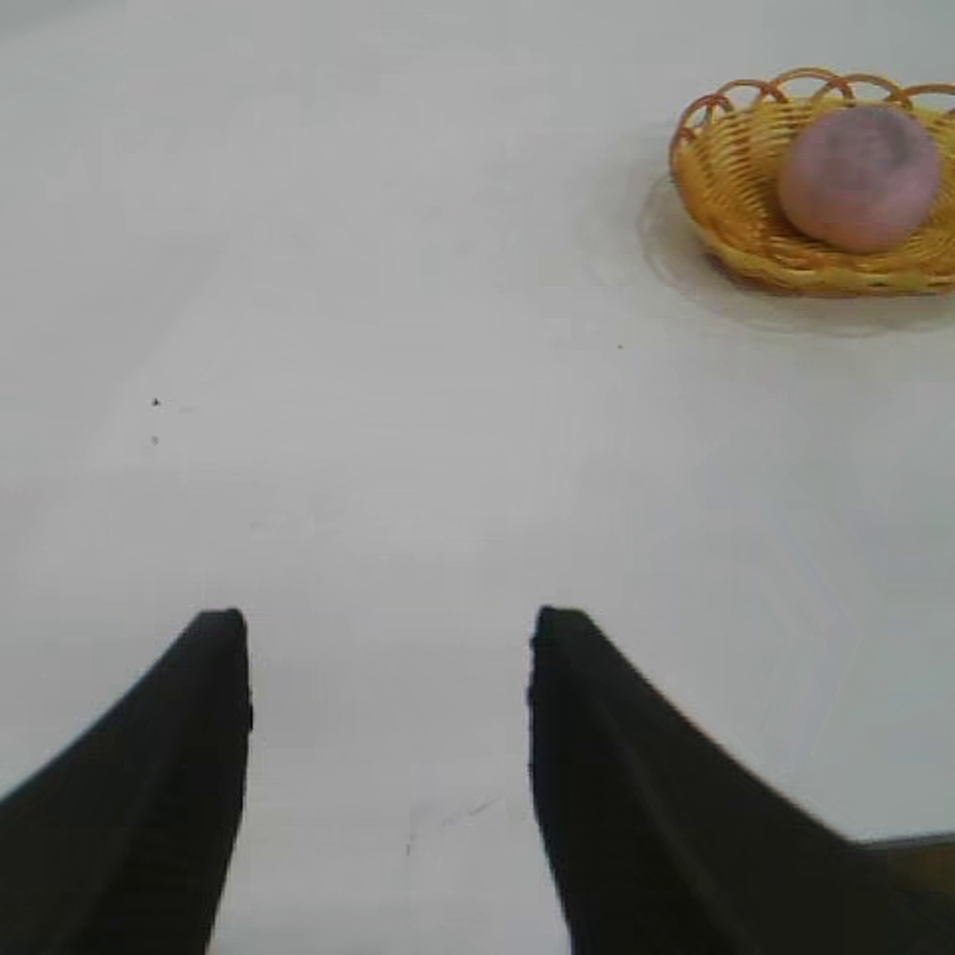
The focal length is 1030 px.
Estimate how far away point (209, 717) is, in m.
0.099
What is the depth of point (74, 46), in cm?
54.4
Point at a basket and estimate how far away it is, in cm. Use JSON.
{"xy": [737, 199], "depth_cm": 46.3}
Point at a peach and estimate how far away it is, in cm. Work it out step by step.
Position in the image: (856, 178)
Endpoints: (788, 146), (932, 204)
Size in the image = √((932 - 788)² + (204 - 146)²) = 155 px
Physical size ≈ 6.3 cm
Depth = focal length × physical size / size in the image = 1030 × 6.3 / 155 = 41.9 cm
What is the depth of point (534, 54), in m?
0.541
